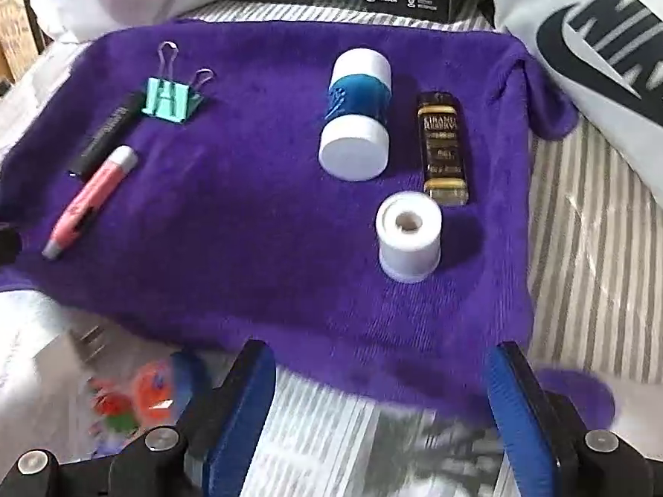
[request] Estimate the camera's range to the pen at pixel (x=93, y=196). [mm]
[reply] 242 mm.
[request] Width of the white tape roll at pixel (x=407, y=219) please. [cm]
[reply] 2.6 cm.
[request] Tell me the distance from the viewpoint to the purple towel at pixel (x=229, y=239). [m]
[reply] 0.233 m.
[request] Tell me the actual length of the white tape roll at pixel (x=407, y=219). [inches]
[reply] 1.7 in.
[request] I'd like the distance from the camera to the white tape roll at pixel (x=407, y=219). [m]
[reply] 0.204 m.
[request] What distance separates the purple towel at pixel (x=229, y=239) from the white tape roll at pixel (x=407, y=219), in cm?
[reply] 9.7 cm.
